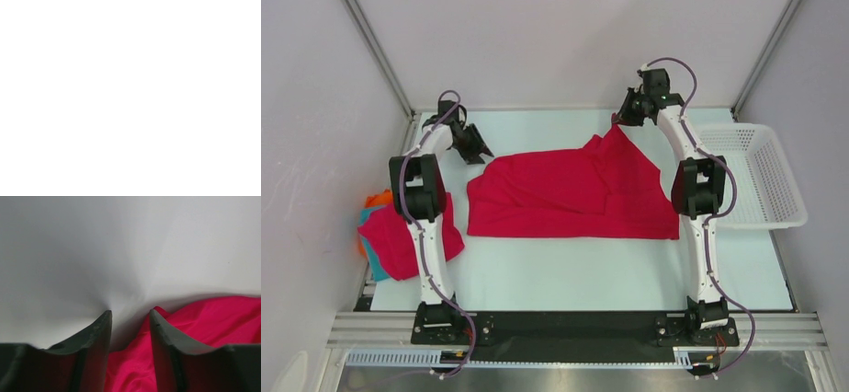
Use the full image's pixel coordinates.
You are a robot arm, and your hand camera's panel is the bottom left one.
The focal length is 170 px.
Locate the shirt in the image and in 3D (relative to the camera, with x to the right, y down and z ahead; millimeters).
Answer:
[219,322], at (129, 42, 250)

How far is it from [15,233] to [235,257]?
0.677 ft

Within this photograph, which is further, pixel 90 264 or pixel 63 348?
pixel 90 264

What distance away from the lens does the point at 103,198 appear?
0.335 ft

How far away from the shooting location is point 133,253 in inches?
5.11

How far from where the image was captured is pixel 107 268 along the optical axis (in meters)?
0.126

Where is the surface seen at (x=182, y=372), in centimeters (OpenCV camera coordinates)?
(1.7, 2.6, 5.7)

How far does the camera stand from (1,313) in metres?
0.108

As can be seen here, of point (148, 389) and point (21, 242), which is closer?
point (21, 242)

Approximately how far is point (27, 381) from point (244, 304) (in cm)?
29.1

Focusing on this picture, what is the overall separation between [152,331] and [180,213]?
9.3 centimetres

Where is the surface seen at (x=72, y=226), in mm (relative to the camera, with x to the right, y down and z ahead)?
(-34, -40, 102)

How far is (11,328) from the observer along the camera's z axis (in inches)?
4.59

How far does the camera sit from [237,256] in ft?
0.637

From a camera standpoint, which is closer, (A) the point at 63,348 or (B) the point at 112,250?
(A) the point at 63,348

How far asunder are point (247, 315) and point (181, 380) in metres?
0.282

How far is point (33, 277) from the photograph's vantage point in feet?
0.349

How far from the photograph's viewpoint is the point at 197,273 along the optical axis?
0.582 ft
